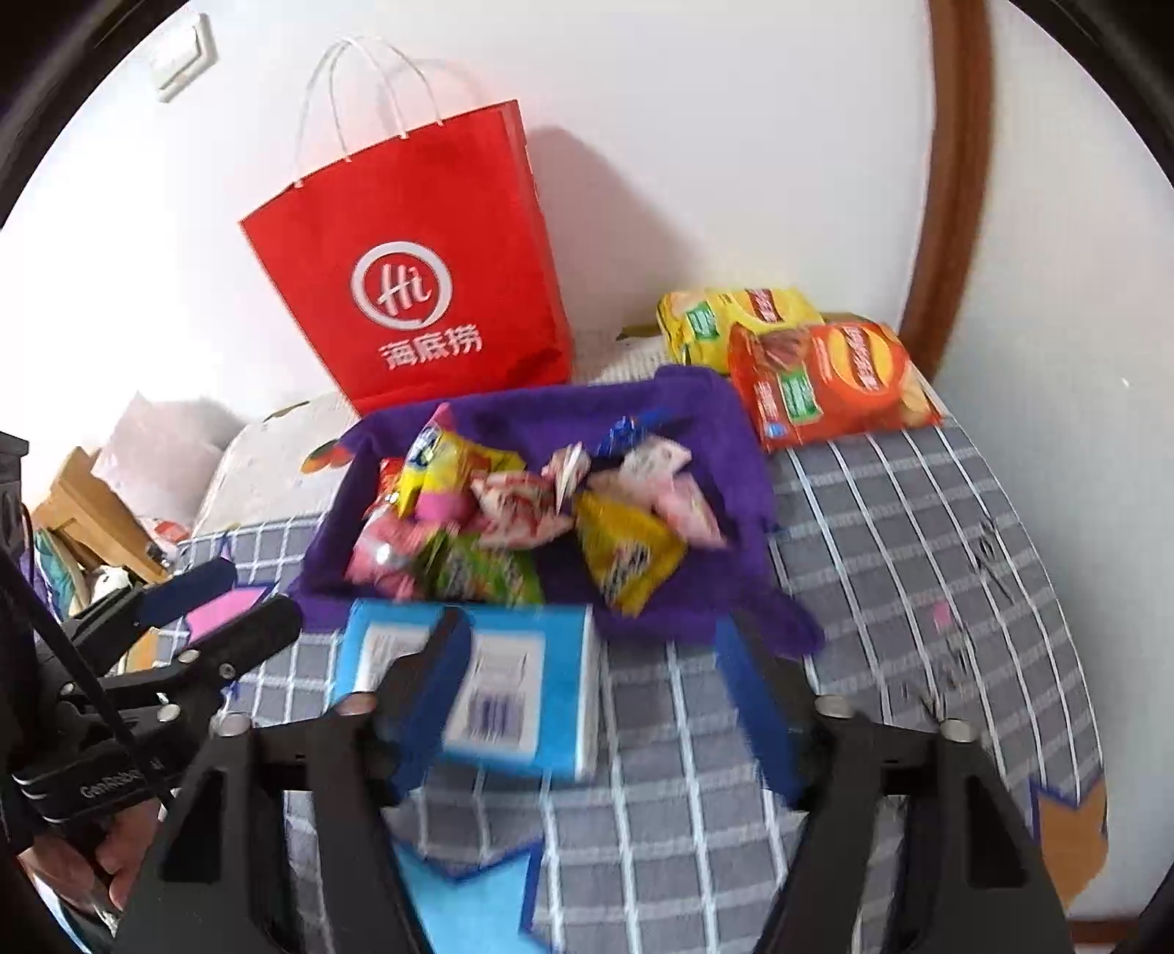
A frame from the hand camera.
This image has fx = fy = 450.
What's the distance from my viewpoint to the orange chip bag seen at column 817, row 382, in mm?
About 329 mm

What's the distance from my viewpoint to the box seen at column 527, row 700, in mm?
About 208 mm

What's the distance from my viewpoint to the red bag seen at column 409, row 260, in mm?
About 286 mm

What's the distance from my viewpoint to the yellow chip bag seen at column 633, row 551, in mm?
About 277 mm

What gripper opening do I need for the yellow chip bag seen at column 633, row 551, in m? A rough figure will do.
About 0.07 m

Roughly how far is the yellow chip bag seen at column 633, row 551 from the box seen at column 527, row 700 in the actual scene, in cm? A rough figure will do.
About 11 cm

